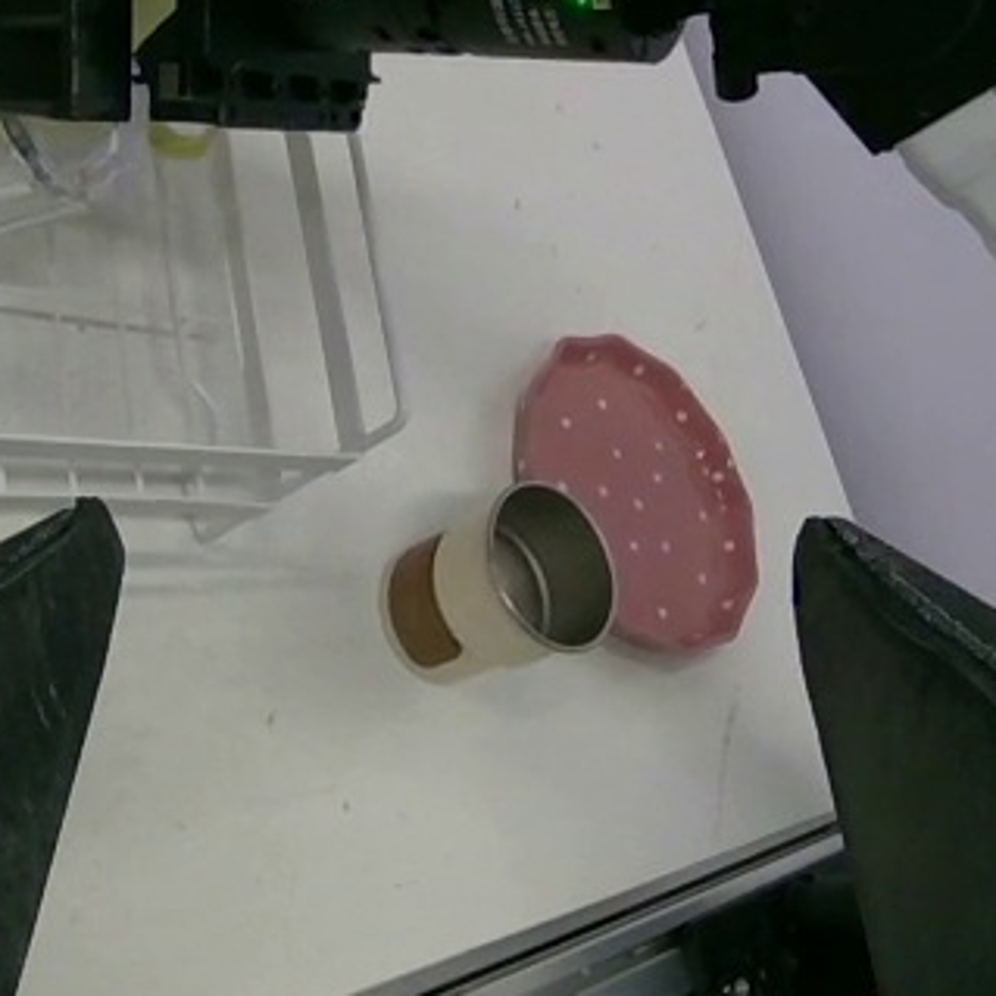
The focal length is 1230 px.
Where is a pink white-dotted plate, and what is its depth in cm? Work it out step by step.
Pixel: (613, 429)
Opposite edges: (556, 353), (734, 636)
Apparent size = √((734 - 556)² + (636 - 353)²) = 334 px
Actual size ≈ 19.5 cm
Distance from the camera = focal length · actual size / apparent size = 1230 · 19.5 / 334 = 71.8 cm
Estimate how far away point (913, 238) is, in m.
0.94
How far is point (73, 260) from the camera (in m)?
0.52
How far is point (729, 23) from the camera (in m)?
0.25
